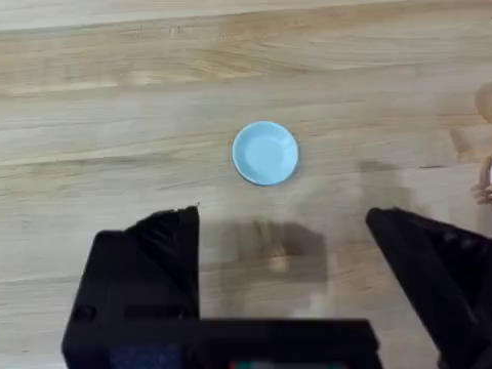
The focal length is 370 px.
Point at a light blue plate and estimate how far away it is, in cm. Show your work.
Location: (264, 150)
Edges: (233, 153), (297, 153)
Size in the image = 297 - 233 = 64 px
Physical size: about 7.8 cm
Distance from the camera = focal length * physical size / size in the image = 370 * 7.8 / 64 = 45.1 cm
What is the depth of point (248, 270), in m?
0.435
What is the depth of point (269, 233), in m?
0.443
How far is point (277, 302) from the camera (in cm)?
42.8
